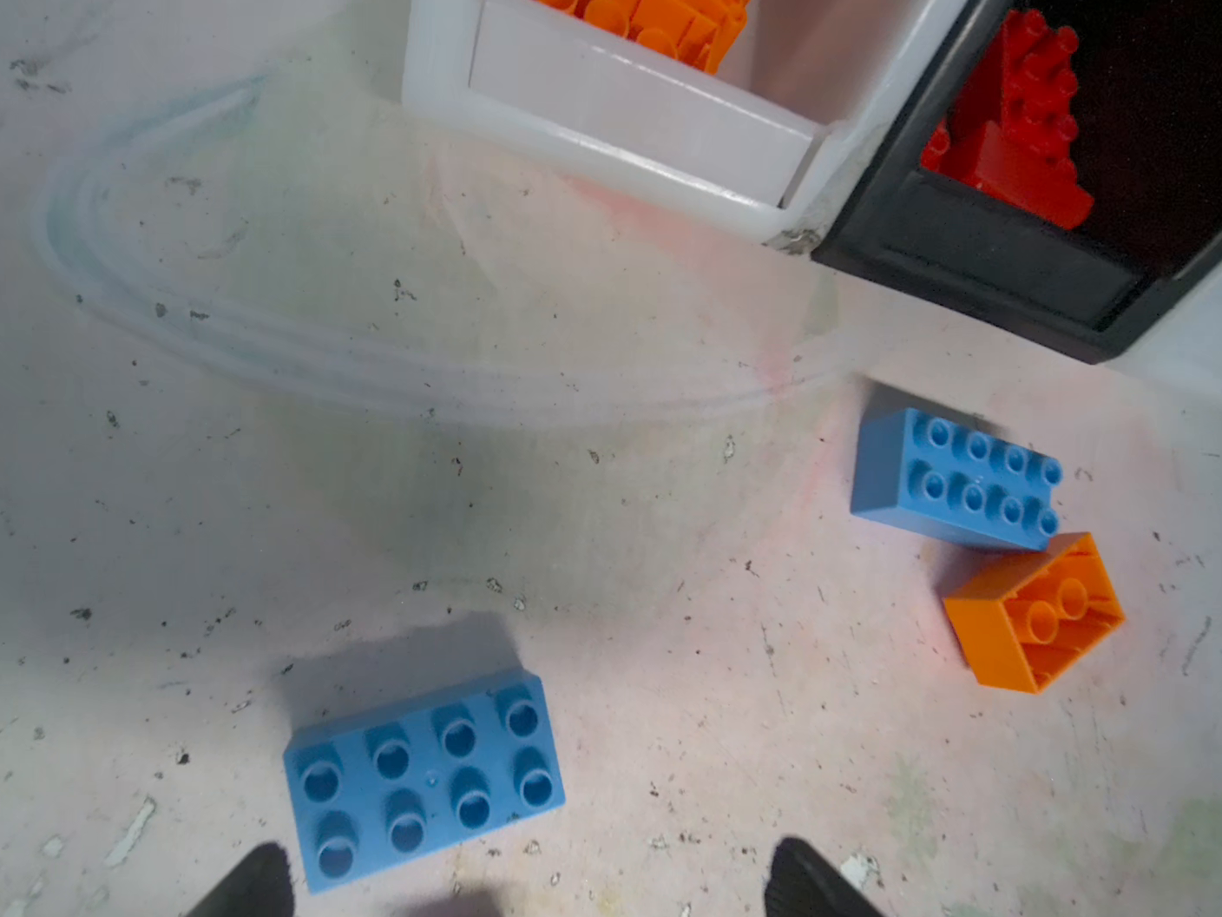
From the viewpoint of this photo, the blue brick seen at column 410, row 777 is 136mm away.
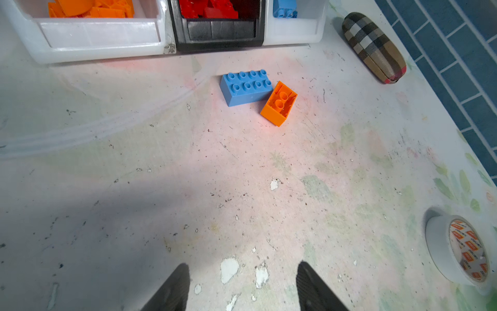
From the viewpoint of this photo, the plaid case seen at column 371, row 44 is 343mm away.
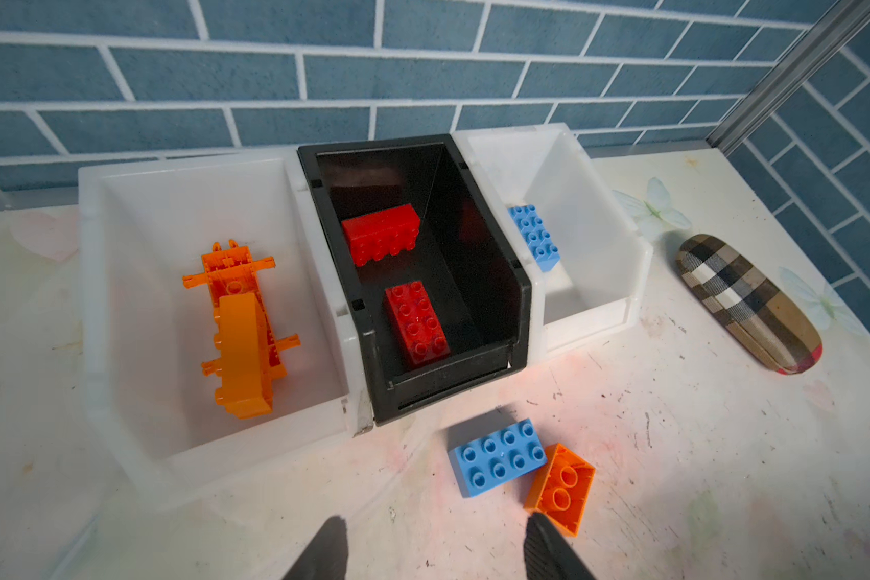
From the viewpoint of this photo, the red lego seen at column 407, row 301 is 272mm away.
